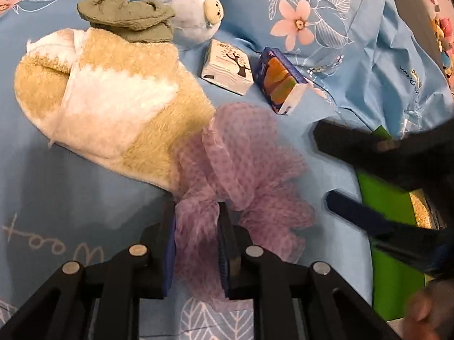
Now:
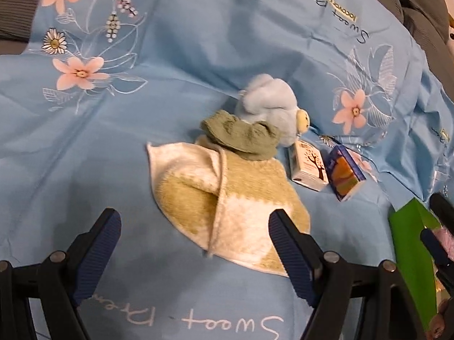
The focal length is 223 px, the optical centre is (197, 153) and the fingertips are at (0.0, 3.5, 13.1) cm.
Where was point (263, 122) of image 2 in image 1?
[151, 1]
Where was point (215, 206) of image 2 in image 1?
[66, 84]
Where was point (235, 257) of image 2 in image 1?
[82, 148]
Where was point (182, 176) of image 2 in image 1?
[38, 55]
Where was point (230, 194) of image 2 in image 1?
[83, 66]
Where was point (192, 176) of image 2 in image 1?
[47, 53]
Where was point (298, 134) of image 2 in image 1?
[208, 26]
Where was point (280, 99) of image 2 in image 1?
out of view
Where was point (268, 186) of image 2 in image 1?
[140, 58]
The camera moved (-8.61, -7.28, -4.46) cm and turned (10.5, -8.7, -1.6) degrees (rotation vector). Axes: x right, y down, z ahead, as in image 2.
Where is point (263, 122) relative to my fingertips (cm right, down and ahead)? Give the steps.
Same point in image 1: (151, 1)
Lens distortion: too large to triangulate
Depth by eye ≈ 23.8 cm
Right of the camera ≈ 7.4 cm
Down from the camera ≈ -3.4 cm
From the fingertips = (right, down, depth) - fingertips = (7.4, -3.4, 23.8) - (0.0, 3.5, 13.1) = (7.4, -6.9, 10.7) cm
If I closed now, would that point be between the fingertips? no
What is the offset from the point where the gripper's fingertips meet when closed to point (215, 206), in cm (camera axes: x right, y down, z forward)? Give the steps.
Same point in image 1: (66, 84)
Lens distortion: too large to triangulate
Depth by eye ≈ 20.7 cm
Right of the camera ≈ 1.8 cm
Down from the camera ≈ 5.1 cm
From the fingertips = (right, down, depth) - fingertips = (1.8, 5.1, 20.7) - (0.0, 3.5, 13.1) = (1.8, 1.6, 7.6) cm
If I closed now, would that point be between the fingertips? no
